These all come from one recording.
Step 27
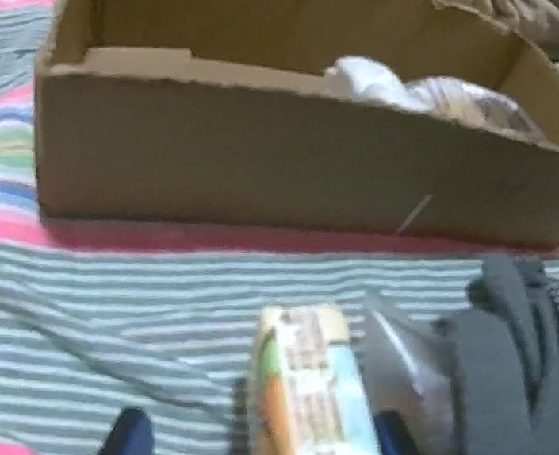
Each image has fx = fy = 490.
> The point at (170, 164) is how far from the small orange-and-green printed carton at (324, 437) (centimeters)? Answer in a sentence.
Going straight from the small orange-and-green printed carton at (324, 437) to the point at (170, 164) covers 9.8 cm.
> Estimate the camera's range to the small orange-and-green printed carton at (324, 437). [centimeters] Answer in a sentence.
Relative to the camera, the small orange-and-green printed carton at (324, 437) sits at a depth of 8.7 cm.
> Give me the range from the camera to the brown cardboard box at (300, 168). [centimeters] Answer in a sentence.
From the lens, the brown cardboard box at (300, 168) is about 16.2 cm away.
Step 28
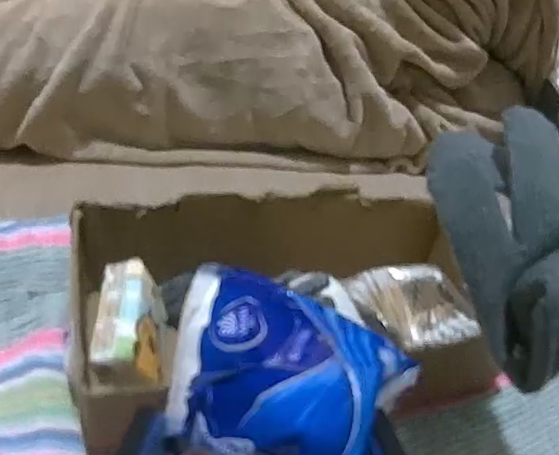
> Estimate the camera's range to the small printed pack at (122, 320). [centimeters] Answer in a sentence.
Measured from the camera, the small printed pack at (122, 320) is 21.6 cm away.
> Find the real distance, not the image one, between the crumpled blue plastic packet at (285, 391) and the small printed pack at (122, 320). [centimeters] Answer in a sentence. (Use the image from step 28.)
distance from the crumpled blue plastic packet at (285, 391) to the small printed pack at (122, 320) is roughly 13.8 cm
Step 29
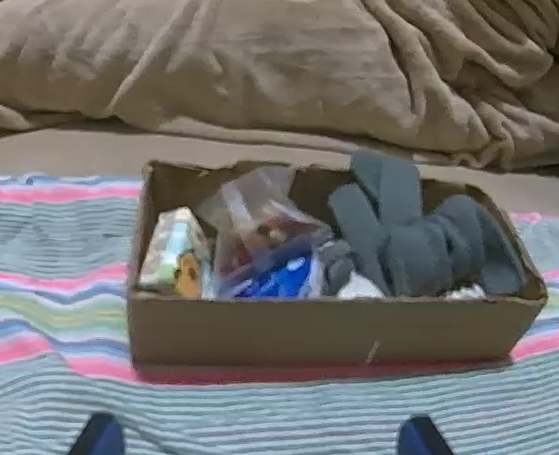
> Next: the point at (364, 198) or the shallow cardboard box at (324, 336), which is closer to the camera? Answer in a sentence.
The point at (364, 198) and the shallow cardboard box at (324, 336) differ in depth, and the closer of them is the shallow cardboard box at (324, 336).
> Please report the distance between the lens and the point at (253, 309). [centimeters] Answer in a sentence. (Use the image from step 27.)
From the lens, the point at (253, 309) is about 16.2 cm away.
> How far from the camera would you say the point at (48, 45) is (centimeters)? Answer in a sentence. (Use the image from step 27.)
Seen from the camera, the point at (48, 45) lies at a depth of 12.6 cm.
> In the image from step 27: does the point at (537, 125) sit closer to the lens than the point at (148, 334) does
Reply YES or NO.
NO
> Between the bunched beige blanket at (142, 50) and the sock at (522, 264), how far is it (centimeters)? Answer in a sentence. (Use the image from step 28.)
The Euclidean distance from the sock at (522, 264) to the bunched beige blanket at (142, 50) measures 39.4 cm.
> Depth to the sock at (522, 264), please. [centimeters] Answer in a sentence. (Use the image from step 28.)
From where the picture was taken, the sock at (522, 264) is about 14.8 cm away.
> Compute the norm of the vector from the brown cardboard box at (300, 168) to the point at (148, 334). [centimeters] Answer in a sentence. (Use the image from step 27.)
The estimated distance from the point at (148, 334) to the brown cardboard box at (300, 168) is 7.3 cm.
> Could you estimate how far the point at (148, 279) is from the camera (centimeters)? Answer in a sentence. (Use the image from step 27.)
The camera is separated from the point at (148, 279) by 15.9 cm.
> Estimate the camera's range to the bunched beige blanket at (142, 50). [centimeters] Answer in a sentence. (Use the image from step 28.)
The scene depth at the bunched beige blanket at (142, 50) is 42.9 cm.
